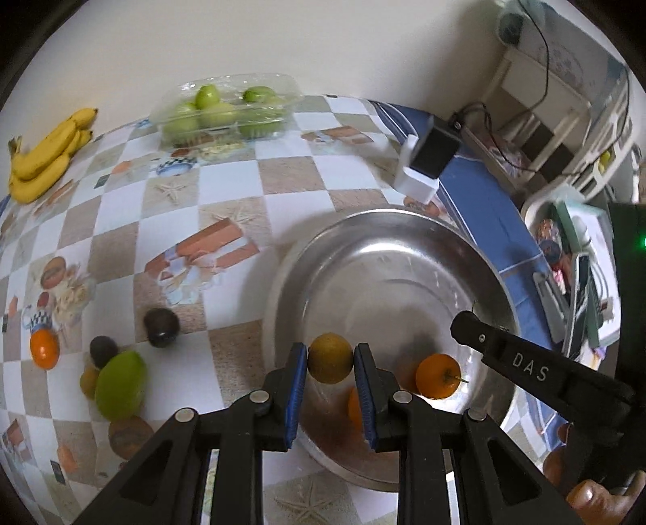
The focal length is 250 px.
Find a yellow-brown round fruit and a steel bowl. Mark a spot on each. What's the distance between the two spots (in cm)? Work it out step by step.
Yellow-brown round fruit: at (330, 356), depth ≈ 12.0 cm
Steel bowl: at (384, 278), depth ≈ 21.8 cm
Difference in the image plane ≈ 6.5 cm
Depth difference = 21.8 - 12.0 = 9.8 cm
Total distance = √(difference in the image plane² + depth difference²) = √(6.5² + 9.8²) = 11.8 cm
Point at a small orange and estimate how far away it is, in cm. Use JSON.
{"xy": [438, 372], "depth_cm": 16.1}
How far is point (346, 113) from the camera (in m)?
0.34
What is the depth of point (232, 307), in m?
0.18
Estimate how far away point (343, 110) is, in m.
0.34
